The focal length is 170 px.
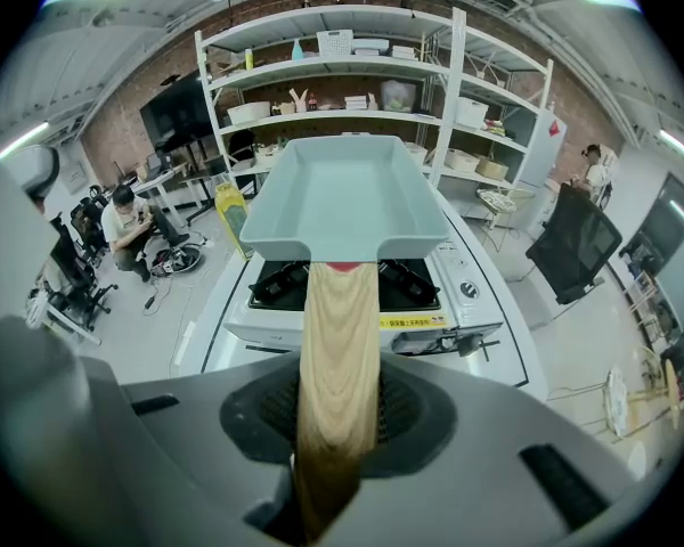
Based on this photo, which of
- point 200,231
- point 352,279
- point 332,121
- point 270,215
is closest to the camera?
point 352,279

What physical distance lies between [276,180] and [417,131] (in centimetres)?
213.4

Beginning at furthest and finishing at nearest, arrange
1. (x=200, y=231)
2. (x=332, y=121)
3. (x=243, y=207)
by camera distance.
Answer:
(x=200, y=231) > (x=332, y=121) > (x=243, y=207)

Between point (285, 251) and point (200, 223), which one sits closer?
point (285, 251)

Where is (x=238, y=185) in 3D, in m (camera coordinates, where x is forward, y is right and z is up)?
(1.720, -1.228, 1.046)

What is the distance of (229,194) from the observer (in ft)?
0.78

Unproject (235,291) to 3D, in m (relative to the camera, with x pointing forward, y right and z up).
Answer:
(0.287, -0.196, -0.034)

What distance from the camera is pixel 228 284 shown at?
296 millimetres

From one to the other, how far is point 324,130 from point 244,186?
117.2cm

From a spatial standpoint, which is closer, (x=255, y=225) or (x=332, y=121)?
(x=255, y=225)

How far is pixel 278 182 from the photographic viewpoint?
6.25 inches

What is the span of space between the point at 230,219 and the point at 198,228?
235.1cm

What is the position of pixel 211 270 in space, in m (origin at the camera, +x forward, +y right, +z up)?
(1.370, -1.210, 0.019)

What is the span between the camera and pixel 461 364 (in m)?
0.21

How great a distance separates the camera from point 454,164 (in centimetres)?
126.4

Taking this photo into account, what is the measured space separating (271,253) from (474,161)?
192.3cm

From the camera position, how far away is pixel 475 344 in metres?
0.17

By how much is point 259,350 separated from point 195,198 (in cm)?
311.5

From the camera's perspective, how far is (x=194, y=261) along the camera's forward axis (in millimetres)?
1334

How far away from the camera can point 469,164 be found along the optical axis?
1.20 metres

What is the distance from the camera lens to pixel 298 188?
180mm

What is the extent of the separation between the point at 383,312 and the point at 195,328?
0.31 m

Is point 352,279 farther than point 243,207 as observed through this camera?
No
